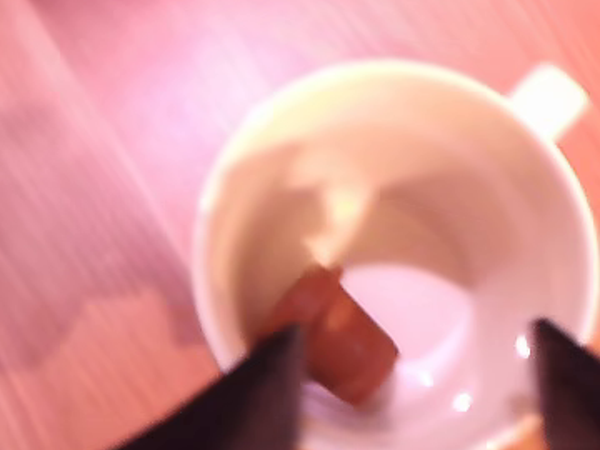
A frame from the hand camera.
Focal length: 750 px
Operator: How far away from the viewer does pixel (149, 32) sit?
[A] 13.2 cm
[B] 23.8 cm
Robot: B
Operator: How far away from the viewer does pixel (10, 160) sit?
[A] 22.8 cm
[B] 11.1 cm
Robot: A
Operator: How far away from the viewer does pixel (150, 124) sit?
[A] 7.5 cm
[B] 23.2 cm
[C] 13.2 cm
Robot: B
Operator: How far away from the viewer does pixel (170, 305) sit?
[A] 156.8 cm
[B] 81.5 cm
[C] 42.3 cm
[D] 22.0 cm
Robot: D
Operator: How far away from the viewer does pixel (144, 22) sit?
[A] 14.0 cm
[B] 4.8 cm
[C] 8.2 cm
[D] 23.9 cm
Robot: D
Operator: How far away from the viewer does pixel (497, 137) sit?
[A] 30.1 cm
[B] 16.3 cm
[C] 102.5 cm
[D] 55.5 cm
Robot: B
